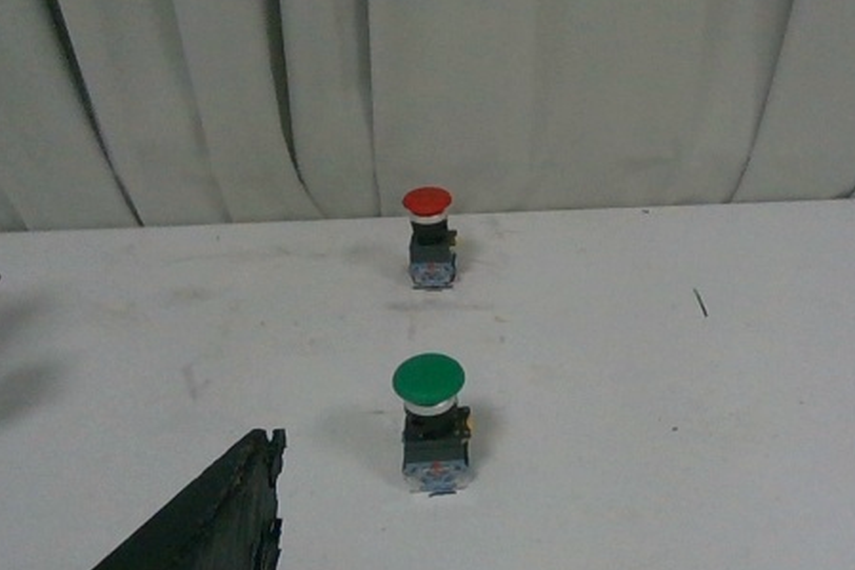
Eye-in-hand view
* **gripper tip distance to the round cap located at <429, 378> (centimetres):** 31
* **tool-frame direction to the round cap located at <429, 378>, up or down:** down
